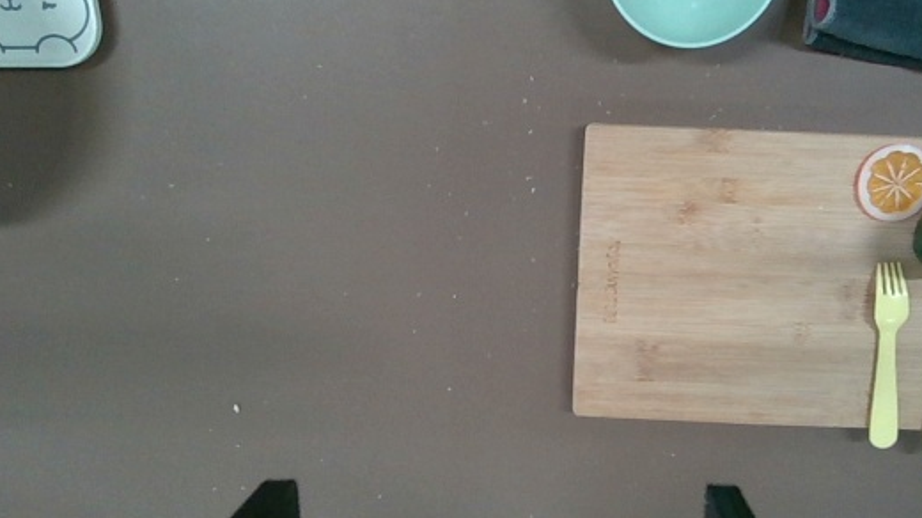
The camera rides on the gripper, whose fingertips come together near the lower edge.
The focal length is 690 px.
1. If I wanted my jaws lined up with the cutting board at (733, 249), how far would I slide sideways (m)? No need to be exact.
right by 0.15
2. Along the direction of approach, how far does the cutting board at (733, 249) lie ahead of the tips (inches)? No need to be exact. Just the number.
14
